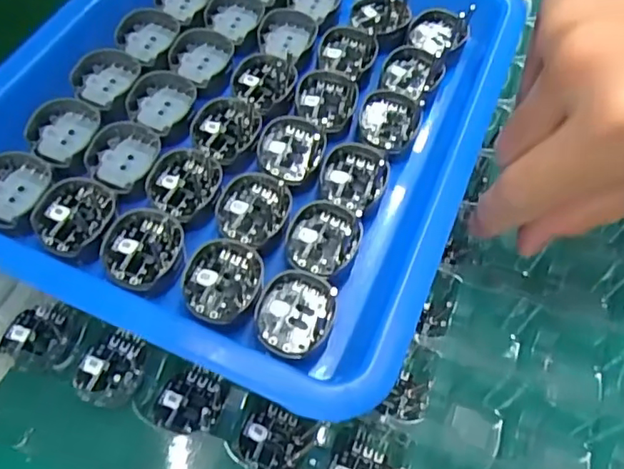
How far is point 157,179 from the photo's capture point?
20.9 cm

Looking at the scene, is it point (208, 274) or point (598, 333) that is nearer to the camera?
point (208, 274)

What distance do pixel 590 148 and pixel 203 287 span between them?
125mm

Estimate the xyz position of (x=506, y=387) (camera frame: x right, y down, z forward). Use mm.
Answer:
(73, 57, 213)

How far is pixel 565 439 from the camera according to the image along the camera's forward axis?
0.667 ft

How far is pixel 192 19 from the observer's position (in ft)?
0.838

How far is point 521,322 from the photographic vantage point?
0.225 metres

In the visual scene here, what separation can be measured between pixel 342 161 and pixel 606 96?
0.096 m

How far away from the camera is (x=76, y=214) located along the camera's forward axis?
7.83 inches

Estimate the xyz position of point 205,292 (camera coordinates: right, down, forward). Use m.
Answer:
(-0.035, 0.019, 0.189)

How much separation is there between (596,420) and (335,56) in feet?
0.584

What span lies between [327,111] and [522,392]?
0.132 m

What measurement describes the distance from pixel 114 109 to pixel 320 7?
108mm

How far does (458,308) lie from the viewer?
22.9 cm

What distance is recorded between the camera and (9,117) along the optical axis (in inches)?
8.69

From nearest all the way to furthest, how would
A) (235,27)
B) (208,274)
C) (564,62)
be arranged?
(564,62) < (208,274) < (235,27)

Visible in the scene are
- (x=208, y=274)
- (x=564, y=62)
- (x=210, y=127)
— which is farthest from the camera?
(x=210, y=127)

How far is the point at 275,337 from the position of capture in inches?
7.18

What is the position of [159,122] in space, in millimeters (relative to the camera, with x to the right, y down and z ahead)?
(-61, -44, 226)

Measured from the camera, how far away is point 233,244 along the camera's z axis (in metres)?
0.198

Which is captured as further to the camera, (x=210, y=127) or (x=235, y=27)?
(x=235, y=27)

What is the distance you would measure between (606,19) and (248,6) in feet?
0.520
